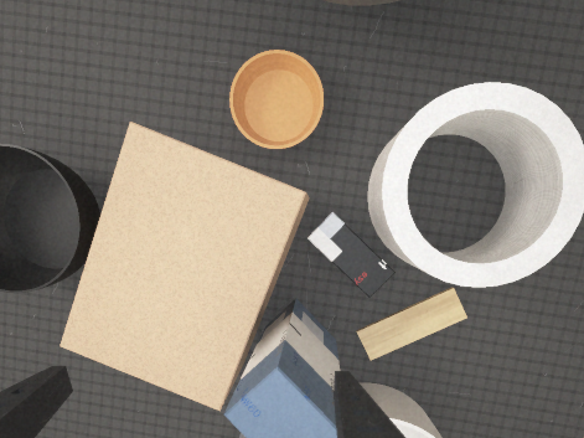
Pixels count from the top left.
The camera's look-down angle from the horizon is 85°.
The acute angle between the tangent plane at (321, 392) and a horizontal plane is 90°.
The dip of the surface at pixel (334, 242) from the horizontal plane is 0°.
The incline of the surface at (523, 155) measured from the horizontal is 90°.
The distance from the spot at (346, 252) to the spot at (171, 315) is 109 millimeters.
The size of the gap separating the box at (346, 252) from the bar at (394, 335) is 20 millimeters.
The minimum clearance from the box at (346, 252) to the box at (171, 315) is 8 millimeters.
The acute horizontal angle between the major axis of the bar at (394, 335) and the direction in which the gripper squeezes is 27°.
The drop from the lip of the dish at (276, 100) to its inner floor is 10 millimeters.
